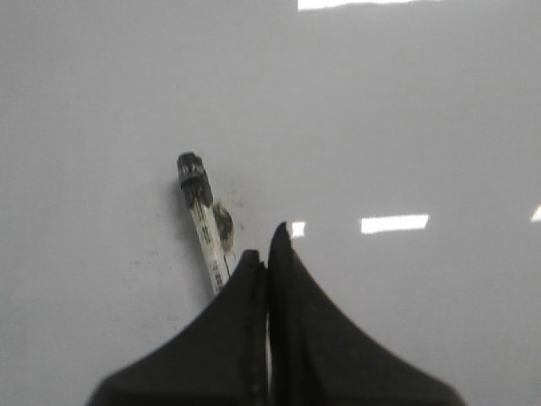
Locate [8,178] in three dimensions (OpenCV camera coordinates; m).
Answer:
(-0.204, -0.005, 0.325)

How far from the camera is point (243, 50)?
34.6cm

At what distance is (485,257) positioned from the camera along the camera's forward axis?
1.078 feet

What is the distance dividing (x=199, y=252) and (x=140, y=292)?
0.052 metres

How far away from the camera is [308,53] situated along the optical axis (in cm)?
34.6

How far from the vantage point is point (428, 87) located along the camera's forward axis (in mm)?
345

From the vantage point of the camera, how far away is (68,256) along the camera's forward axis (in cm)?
31.7

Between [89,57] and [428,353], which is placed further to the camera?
[89,57]

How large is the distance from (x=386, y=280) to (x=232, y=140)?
6.41 inches

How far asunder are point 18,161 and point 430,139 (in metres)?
0.328

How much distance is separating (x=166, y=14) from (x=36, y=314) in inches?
10.11

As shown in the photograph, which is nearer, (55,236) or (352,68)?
(55,236)

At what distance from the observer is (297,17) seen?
0.350 meters

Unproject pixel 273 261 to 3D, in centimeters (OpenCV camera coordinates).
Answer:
(0.1, 2.0, 10.8)

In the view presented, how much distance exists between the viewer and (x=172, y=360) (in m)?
0.061

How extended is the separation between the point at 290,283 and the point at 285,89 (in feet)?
0.883

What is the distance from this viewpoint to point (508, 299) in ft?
1.061

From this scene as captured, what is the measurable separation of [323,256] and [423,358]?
106 mm

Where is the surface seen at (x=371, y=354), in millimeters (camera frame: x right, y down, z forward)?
(16, 27, 66)

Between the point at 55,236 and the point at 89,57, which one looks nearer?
the point at 55,236

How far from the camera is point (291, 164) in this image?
332mm
